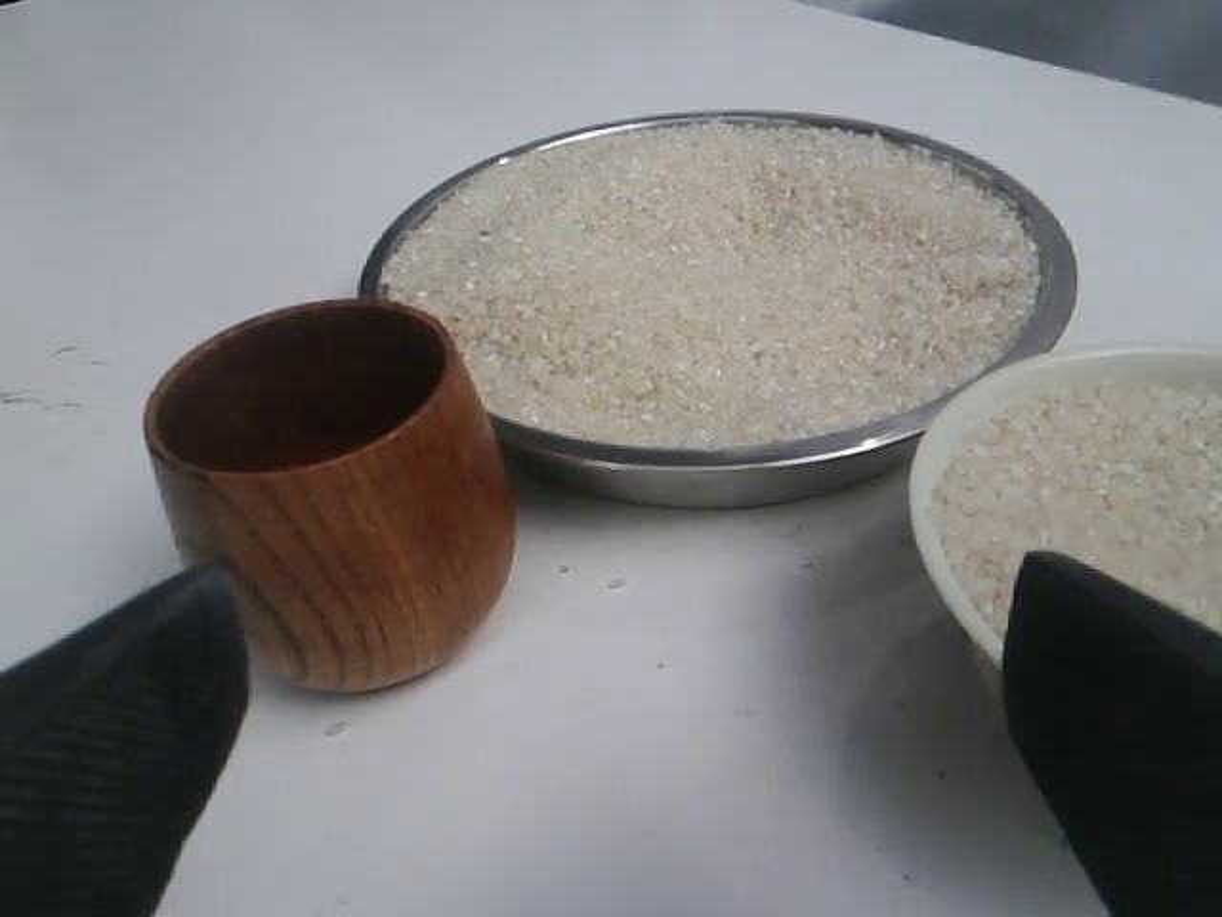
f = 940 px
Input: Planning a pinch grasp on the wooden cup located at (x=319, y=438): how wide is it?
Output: 0.070 metres
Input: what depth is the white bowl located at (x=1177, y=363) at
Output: 0.227 metres
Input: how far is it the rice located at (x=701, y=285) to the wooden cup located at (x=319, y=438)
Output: 0.133 metres
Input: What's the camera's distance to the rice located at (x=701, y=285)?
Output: 0.309 metres
